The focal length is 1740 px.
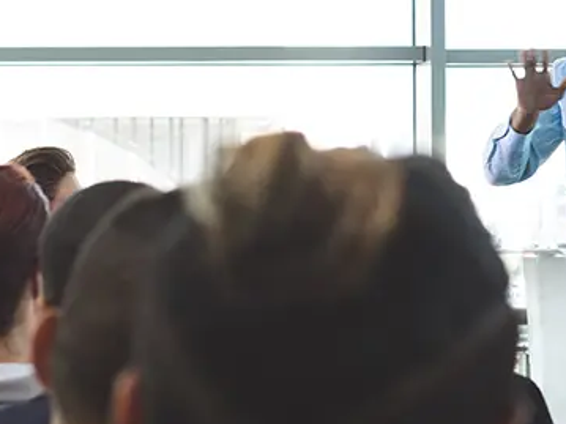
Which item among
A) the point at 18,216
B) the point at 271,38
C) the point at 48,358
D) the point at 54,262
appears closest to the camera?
the point at 48,358

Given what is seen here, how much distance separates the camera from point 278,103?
336 inches

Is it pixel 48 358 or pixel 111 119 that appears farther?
pixel 111 119

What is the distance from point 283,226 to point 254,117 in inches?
311

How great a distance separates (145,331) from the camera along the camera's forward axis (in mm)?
691

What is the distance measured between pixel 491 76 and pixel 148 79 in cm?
165

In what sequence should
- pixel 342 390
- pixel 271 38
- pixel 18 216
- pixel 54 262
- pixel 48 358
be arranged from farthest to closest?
pixel 271 38
pixel 18 216
pixel 54 262
pixel 48 358
pixel 342 390

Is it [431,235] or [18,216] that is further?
[18,216]

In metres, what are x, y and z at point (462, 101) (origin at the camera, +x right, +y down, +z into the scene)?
(0.87, -0.53, 8.42)

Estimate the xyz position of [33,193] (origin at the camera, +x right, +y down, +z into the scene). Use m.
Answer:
(-0.38, -0.03, 2.68)

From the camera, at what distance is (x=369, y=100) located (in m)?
8.54

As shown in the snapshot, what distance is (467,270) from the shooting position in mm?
685

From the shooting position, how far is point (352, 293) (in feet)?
2.09

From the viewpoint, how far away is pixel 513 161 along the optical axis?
5817 millimetres

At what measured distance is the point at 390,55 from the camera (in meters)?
8.43

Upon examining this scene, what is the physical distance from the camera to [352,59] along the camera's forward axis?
8.44m

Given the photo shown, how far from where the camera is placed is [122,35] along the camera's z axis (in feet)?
27.3

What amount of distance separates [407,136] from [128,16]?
1.44 metres

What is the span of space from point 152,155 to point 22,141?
0.63 m

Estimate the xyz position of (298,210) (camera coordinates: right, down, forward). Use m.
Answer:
(0.01, 0.00, 0.66)

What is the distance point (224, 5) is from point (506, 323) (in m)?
7.75

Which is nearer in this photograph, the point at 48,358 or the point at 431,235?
the point at 431,235

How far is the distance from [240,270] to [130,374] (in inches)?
4.7
